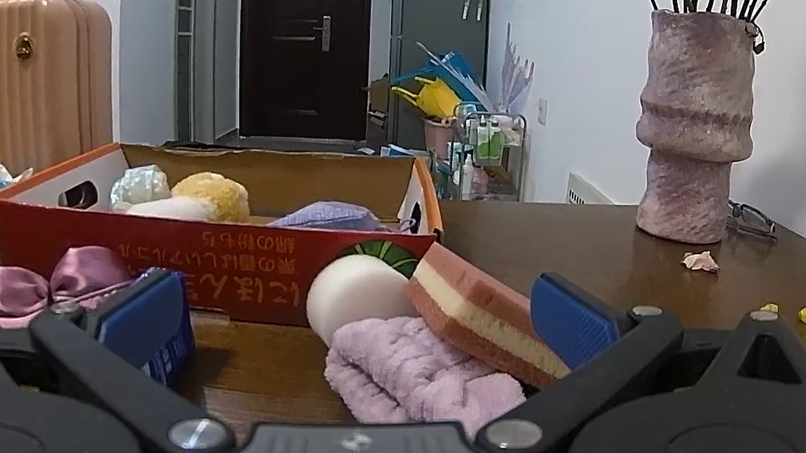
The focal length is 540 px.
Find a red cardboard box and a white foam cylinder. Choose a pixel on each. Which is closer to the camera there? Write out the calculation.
Red cardboard box: at (254, 272), depth ≈ 32.8 cm
White foam cylinder: at (355, 289), depth ≈ 28.1 cm
Depths: 28.1 < 32.8
Closer: white foam cylinder
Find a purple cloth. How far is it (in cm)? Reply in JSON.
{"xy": [391, 370], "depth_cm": 22.8}
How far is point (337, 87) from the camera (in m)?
4.812
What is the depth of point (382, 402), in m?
0.229
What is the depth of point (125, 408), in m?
0.063
